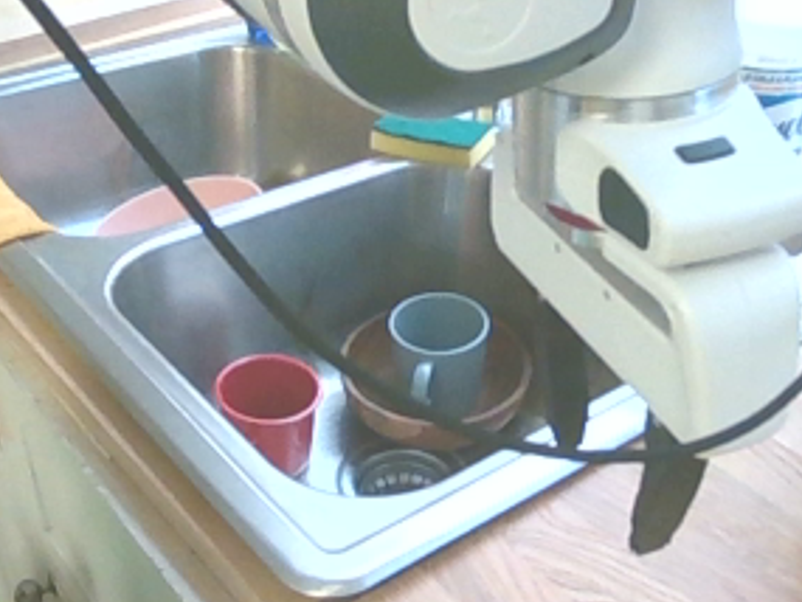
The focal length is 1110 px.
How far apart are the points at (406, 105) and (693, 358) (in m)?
0.135
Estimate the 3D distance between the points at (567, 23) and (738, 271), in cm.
10.8
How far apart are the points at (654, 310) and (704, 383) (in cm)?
4.2
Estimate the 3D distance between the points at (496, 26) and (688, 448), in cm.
21.2
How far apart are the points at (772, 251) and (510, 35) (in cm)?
12.7
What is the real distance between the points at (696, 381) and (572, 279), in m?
0.103
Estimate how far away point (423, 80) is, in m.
0.341
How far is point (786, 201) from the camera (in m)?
0.379
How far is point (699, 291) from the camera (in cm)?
38.2
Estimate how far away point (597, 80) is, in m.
0.393
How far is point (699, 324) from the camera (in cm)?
38.3
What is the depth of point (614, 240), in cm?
41.4
